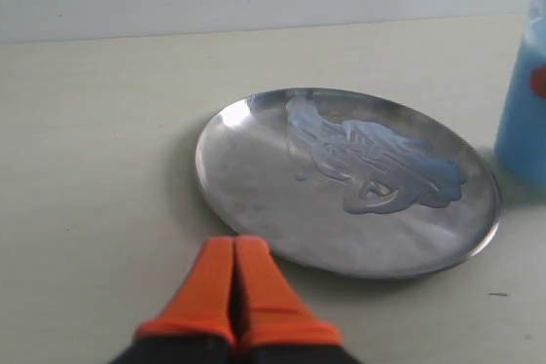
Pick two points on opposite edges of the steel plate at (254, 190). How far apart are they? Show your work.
True size ≈ 24.7 cm
Edges: (196, 145), (498, 220)
Size in pixels = √((498 − 196)² + (220 − 145)²) = 311 px
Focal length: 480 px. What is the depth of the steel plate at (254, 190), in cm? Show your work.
Depth = focal length × true size / size in pixels = 480 × 24.7 / 311 = 38.1 cm
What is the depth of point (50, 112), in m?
0.487
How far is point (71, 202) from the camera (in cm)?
37.8
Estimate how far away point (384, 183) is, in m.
0.402
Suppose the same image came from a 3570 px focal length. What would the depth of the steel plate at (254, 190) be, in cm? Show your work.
Depth = focal length × true size / size in pixels = 3570 × 24.7 / 311 = 283.5 cm
